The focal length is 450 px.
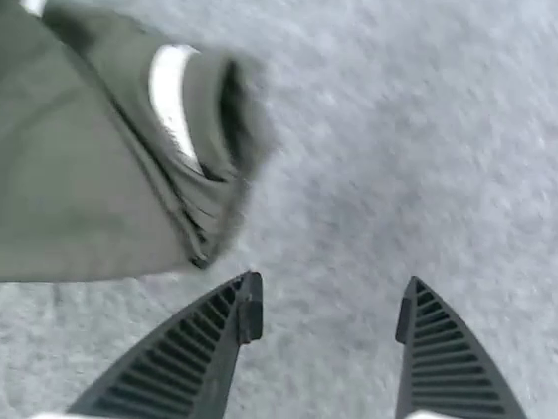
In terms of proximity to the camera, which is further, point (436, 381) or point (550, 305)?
point (550, 305)

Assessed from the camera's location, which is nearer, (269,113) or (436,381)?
(436,381)

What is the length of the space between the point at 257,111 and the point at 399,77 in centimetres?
7.9

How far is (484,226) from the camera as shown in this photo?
0.244 m

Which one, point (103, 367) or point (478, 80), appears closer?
point (103, 367)

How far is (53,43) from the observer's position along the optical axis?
20.0 centimetres

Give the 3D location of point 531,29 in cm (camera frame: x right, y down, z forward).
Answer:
(14.5, -10.3, 25.4)

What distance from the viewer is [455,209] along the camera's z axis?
241 mm

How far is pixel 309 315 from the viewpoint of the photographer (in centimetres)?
22.5

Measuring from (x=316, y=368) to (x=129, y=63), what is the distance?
0.564 ft

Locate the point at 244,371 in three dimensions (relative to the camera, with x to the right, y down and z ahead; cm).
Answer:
(-1.7, 7.9, 21.9)

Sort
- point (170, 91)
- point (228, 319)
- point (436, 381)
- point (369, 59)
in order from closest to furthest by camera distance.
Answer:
1. point (436, 381)
2. point (228, 319)
3. point (170, 91)
4. point (369, 59)

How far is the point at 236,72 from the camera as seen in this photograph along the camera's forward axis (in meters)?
0.220

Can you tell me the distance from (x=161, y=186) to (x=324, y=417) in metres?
0.140

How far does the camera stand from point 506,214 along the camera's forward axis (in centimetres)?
24.6

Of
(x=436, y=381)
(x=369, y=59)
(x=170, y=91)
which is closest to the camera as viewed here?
(x=436, y=381)

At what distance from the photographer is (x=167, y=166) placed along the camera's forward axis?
8.37 inches

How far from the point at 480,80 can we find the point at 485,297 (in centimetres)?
12.0

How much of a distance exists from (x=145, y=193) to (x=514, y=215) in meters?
0.198

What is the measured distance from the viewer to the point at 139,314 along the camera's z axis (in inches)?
8.30

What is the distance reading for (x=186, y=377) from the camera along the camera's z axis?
0.089 meters

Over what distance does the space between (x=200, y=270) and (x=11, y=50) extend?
12.6 cm

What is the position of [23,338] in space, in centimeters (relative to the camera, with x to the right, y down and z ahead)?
(-11.3, 5.7, 20.2)
